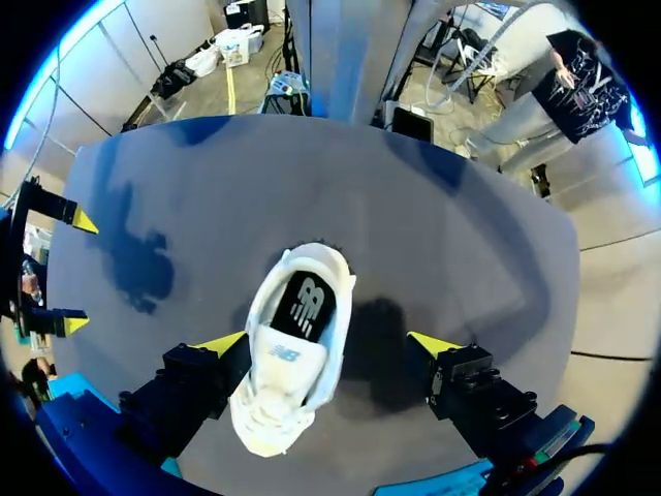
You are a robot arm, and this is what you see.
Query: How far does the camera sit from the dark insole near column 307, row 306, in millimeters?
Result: 226 millimeters
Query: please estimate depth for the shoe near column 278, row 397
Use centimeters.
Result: 16.4 centimeters
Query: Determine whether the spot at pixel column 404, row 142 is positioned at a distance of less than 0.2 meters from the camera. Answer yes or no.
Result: no
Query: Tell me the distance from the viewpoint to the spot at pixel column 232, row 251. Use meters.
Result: 0.273 meters
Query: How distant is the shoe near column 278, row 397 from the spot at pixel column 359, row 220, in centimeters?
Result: 23.1 centimeters
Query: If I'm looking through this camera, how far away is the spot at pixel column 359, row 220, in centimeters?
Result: 28.8 centimeters
